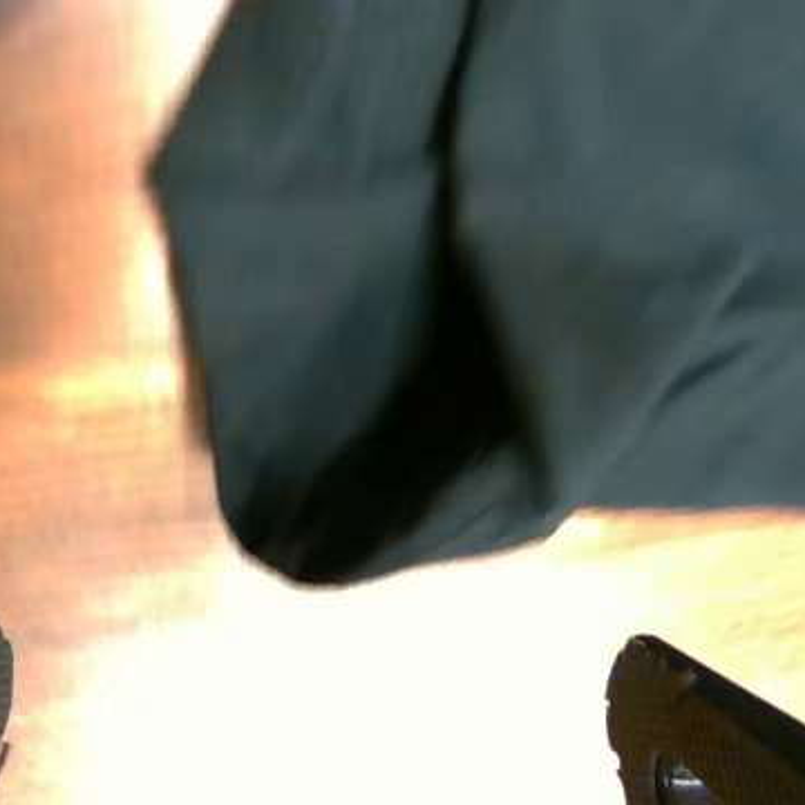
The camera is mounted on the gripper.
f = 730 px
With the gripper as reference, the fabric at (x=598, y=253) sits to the right.
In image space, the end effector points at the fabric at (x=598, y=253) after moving up.
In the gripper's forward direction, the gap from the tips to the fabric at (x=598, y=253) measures 12 cm.
